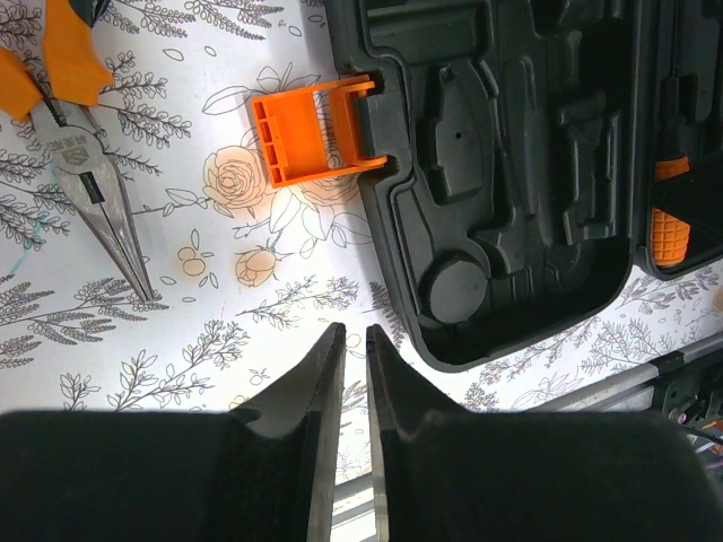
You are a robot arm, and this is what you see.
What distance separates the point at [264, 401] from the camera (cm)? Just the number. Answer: 8.2
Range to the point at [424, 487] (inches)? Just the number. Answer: 1.7
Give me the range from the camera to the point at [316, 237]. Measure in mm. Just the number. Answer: 204
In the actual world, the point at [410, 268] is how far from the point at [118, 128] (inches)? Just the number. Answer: 5.2
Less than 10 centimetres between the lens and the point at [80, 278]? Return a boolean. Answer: False
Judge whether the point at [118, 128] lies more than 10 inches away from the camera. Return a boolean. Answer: False
